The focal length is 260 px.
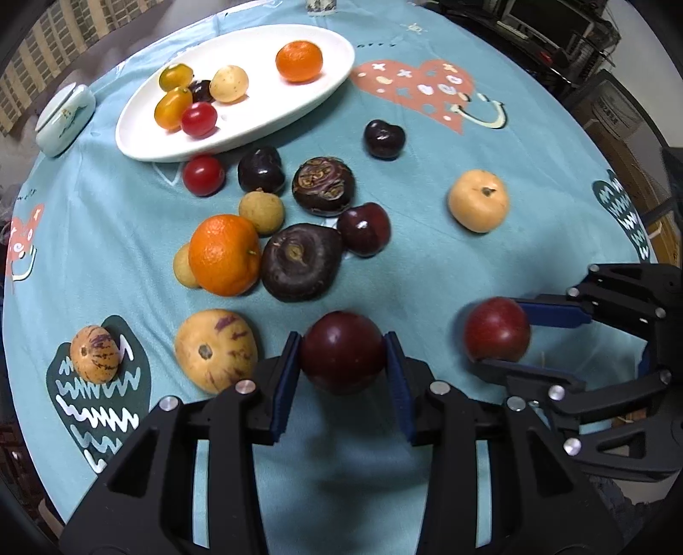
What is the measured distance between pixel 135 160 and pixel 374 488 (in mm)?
330

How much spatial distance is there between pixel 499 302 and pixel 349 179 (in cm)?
11.2

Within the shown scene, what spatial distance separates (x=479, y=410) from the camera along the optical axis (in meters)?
0.07

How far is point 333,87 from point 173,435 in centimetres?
21.9

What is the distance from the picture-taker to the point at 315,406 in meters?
0.13

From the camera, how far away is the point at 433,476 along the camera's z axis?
4.7 cm

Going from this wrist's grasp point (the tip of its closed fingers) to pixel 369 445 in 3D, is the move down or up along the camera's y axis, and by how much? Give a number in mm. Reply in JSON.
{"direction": "down", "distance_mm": 62}

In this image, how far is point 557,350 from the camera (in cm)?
13.8

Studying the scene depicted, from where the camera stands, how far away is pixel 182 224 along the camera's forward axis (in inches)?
6.42

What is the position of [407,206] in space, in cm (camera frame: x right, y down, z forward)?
(4.5, -4.4, 17.1)

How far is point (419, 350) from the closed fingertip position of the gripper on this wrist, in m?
0.05

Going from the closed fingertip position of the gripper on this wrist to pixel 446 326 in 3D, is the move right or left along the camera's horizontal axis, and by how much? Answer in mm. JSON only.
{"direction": "right", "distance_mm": 63}

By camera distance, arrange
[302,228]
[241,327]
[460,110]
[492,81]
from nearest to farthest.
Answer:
[241,327]
[302,228]
[460,110]
[492,81]

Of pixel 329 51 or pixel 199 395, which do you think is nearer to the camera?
pixel 199 395

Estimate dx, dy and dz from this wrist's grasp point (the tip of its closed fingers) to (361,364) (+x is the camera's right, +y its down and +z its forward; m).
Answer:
(0.008, 0.003, -0.029)

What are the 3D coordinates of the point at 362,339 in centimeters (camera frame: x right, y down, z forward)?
(0.8, 2.8, 10.4)

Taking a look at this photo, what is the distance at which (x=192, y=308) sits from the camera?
14.4 cm

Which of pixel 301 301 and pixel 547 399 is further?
pixel 301 301

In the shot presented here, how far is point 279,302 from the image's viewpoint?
0.485ft

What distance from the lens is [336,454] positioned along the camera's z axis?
12.0 centimetres

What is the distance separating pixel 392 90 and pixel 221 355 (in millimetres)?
261

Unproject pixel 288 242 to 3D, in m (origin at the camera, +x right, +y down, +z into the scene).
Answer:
(-0.029, -0.016, 0.140)

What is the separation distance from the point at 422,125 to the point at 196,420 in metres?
0.25

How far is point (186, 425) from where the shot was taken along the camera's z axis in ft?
0.20

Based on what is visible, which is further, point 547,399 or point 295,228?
point 295,228

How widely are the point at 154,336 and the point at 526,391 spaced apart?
212mm

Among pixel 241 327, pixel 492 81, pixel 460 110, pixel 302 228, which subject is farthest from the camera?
pixel 492 81
